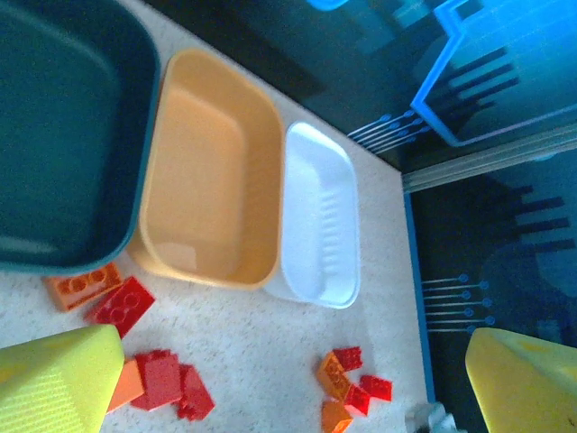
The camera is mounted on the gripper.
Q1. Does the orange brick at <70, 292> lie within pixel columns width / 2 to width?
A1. no

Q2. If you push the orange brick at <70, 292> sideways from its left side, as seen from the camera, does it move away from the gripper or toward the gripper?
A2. toward the gripper

